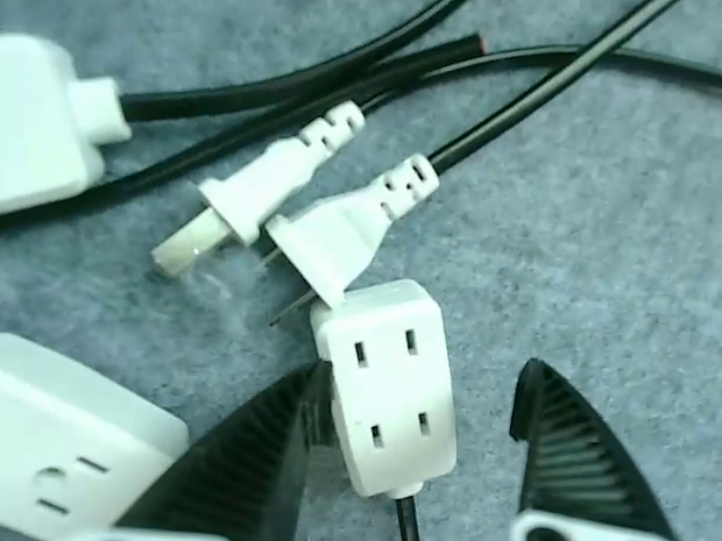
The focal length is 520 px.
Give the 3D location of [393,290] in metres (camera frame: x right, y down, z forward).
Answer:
(0.008, 0.005, 0.123)

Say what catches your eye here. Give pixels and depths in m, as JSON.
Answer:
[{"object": "white corded outlet", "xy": [28, 112], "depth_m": 0.087}, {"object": "white square outlet", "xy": [68, 439], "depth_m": 0.100}]

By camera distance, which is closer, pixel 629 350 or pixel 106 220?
pixel 106 220

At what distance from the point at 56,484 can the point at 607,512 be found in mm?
98

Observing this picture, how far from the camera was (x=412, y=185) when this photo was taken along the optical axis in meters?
0.119

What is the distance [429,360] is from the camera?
4.55 inches

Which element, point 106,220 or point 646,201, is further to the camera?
point 646,201

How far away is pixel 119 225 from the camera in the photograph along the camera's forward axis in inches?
4.46

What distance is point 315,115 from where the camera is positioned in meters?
0.112

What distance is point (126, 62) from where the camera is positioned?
0.347ft

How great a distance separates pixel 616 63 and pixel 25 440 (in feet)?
0.518

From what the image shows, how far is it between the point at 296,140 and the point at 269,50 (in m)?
0.022

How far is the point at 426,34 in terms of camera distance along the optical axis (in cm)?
11.9

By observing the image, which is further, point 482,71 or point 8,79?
point 482,71

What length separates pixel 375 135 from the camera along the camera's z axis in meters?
0.122

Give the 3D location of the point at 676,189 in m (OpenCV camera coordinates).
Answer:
(0.091, -0.023, 0.150)

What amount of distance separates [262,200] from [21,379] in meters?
0.055

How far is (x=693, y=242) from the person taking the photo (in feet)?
0.513
